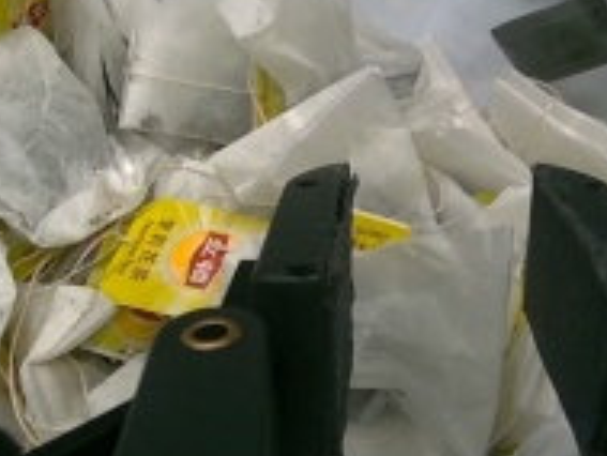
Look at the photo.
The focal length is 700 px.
lens-to-point (412, 280) distance: 97 mm
the yellow Lipton tag at (181, 258) depth value: 146 mm
point (319, 309) z distance from camera: 75 mm
point (573, 297) vs point (56, 8) closest: point (573, 297)
